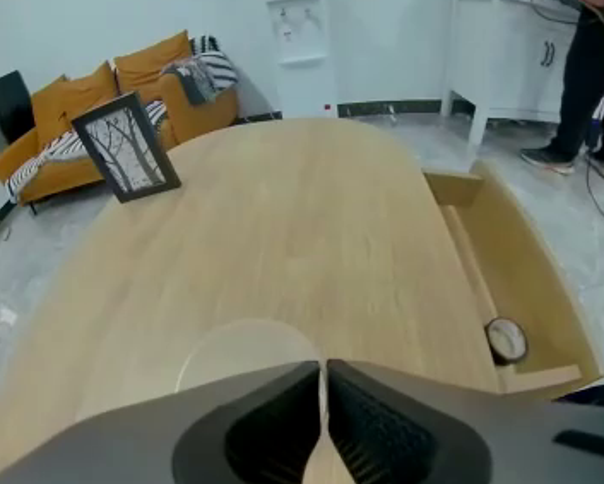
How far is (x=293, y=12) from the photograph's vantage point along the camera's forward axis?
0.927 meters

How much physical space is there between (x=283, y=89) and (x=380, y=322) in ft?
4.262

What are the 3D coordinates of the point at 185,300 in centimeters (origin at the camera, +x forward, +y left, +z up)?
(23.1, 11.0, -5.5)

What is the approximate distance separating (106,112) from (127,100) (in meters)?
0.036

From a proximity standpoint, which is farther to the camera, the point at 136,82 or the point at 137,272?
the point at 136,82

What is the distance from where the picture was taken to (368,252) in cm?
23.8

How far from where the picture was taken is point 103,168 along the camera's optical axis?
1.101 feet

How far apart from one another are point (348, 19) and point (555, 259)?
1552 millimetres

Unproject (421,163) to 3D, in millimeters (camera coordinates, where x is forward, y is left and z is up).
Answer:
(1100, -556, 371)

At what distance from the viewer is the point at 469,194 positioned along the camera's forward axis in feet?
1.320

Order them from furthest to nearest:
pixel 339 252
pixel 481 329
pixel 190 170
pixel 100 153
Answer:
pixel 190 170
pixel 100 153
pixel 339 252
pixel 481 329

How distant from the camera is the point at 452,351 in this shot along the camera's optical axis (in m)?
0.163

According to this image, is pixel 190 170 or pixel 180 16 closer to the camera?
pixel 190 170

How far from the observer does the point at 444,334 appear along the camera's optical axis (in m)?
0.173

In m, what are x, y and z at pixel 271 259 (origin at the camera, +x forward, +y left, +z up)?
(0.251, 0.030, -0.017)

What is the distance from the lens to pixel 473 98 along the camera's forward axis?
1.107 metres

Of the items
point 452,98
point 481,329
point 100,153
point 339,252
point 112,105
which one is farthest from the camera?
point 452,98

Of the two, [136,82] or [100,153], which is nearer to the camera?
[100,153]

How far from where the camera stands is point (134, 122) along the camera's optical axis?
0.299 m

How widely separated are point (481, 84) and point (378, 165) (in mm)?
1235

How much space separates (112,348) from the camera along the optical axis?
0.204 metres

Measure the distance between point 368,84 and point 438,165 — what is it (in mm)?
737

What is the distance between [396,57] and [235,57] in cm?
95.0
